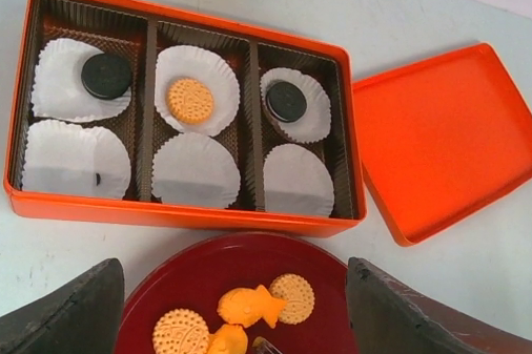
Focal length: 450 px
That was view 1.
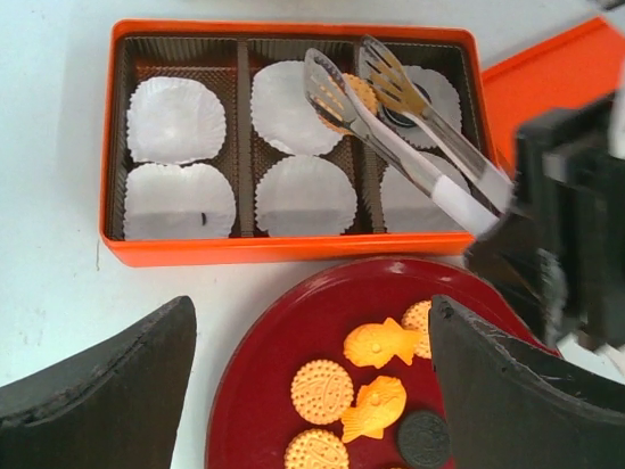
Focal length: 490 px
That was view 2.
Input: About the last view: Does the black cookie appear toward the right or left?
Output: right
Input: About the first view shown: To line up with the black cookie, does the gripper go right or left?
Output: left
